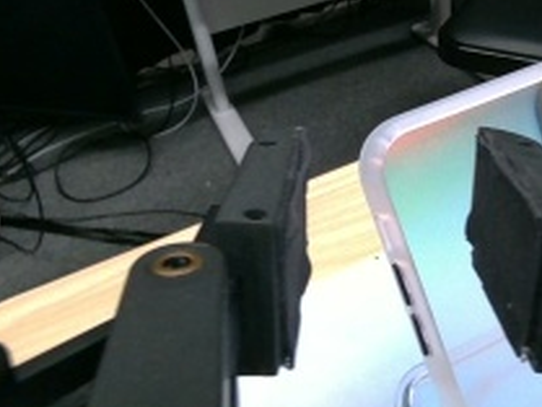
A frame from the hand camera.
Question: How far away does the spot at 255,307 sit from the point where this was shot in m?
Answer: Approx. 0.084 m

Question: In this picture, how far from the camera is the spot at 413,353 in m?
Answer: Approx. 0.223 m

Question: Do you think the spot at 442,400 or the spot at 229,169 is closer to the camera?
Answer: The spot at 442,400

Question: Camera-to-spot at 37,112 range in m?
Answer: Approx. 1.567 m

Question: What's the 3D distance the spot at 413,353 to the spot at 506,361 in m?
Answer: Approx. 0.086 m

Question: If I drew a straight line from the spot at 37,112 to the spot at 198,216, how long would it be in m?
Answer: Approx. 0.569 m

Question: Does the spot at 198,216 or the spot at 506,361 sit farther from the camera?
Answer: The spot at 198,216

